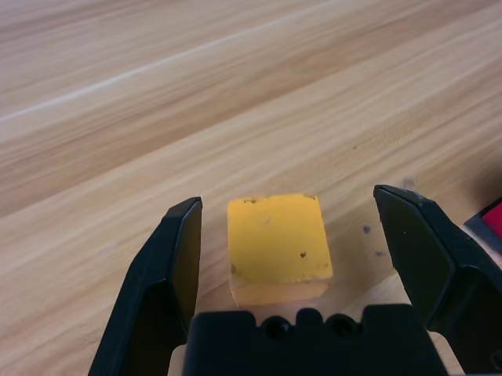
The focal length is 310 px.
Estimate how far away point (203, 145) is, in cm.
20.1
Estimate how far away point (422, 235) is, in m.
0.089
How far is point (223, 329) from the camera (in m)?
0.061
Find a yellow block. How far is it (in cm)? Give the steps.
Position in the image: (276, 240)
Opposite edges: (229, 253), (328, 245)
Span in pixels = sqrt((328 - 229)^2 + (253 - 245)^2) = 99 px
Actual span: about 3.8 cm
Depth = focal length * actual span / span in pixels = 310 * 3.8 / 99 = 11.9 cm
